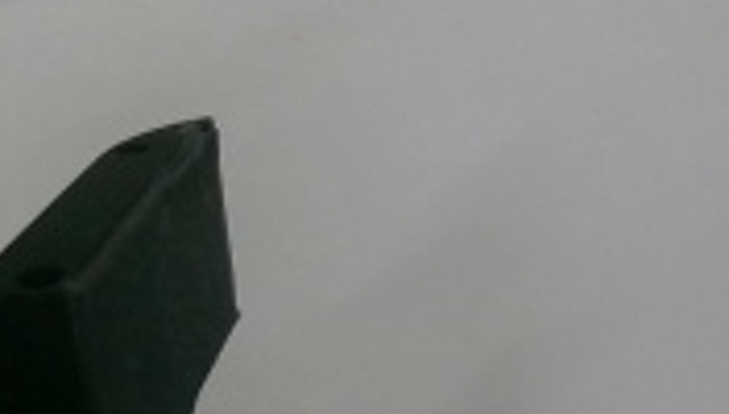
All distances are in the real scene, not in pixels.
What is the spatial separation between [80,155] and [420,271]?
76mm

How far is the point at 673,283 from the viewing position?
7.59 inches

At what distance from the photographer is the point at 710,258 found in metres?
0.197

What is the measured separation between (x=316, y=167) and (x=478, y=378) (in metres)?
0.059

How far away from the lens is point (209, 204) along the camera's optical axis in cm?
10.7

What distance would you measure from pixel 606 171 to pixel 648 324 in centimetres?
3.9

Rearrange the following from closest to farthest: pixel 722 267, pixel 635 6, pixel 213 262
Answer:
1. pixel 213 262
2. pixel 722 267
3. pixel 635 6

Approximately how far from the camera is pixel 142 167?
3.84 inches

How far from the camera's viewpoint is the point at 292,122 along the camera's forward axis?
0.680 feet

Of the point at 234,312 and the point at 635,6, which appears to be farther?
the point at 635,6

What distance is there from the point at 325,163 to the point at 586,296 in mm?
64

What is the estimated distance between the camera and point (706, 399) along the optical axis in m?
0.180

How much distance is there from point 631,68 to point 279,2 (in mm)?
90

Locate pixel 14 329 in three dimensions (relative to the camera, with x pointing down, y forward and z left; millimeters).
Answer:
(10, 78, 29)

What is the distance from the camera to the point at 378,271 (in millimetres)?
189

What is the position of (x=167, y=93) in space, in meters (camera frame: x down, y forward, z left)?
(-0.026, 0.209, 0.044)

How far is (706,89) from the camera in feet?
0.732

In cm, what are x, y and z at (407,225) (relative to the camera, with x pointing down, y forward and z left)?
(0.4, 19.6, -1.0)

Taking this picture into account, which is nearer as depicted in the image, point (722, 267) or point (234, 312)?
point (234, 312)

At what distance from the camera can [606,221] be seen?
7.87 inches

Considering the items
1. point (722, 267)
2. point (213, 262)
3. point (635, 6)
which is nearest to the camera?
point (213, 262)

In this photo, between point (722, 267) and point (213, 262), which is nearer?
point (213, 262)

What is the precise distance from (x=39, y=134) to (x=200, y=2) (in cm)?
5.1
